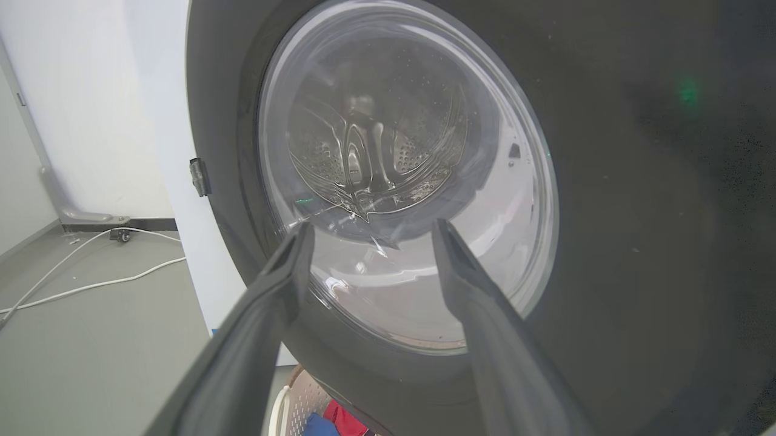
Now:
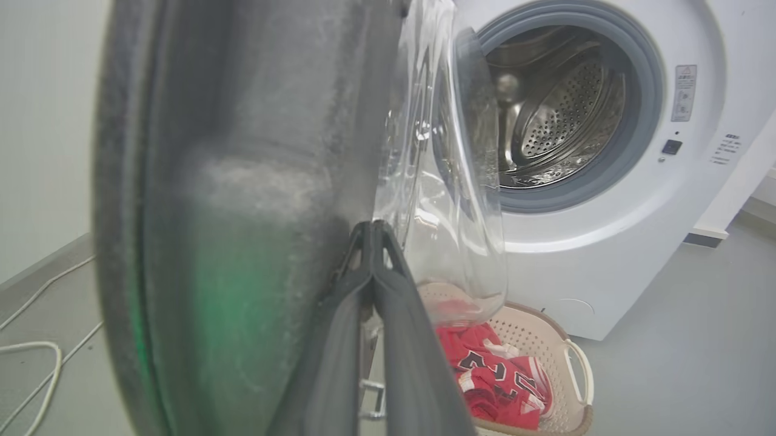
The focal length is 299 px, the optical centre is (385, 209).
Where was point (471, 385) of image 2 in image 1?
out of view
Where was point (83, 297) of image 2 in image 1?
out of view
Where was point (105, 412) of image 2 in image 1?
out of view
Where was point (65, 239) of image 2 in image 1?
out of view
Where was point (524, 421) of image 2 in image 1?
out of view
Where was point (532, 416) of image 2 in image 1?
out of view
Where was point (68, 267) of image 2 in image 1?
out of view
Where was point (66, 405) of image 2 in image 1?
out of view
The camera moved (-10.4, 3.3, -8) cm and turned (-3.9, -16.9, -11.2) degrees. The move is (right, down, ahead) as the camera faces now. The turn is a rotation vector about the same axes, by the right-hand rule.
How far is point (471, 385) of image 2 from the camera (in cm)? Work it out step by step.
Same point in image 1: out of view, so can't triangulate
Estimated depth ≈ 45.6 cm
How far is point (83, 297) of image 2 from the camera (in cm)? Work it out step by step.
Same point in image 1: out of view, so can't triangulate
Estimated depth ≈ 69.5 cm
